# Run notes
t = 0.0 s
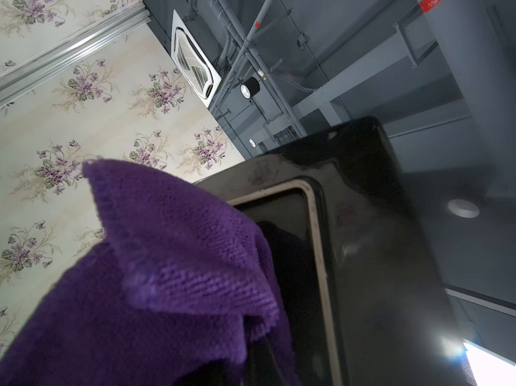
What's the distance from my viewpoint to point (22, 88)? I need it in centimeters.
49.6cm

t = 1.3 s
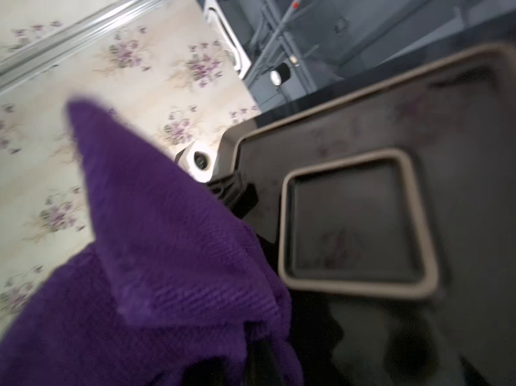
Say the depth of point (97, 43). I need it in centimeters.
54.0cm

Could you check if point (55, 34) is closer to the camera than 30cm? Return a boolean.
false

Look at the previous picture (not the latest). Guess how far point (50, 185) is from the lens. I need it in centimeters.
53.1cm

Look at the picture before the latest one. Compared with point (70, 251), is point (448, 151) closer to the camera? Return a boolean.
false

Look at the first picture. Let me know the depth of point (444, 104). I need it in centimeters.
187.9cm

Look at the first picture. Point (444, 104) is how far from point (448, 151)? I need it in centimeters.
39.9cm

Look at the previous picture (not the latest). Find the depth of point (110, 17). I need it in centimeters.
56.0cm

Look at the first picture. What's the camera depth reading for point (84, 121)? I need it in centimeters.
56.5cm

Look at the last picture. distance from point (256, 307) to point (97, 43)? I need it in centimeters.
76.1cm

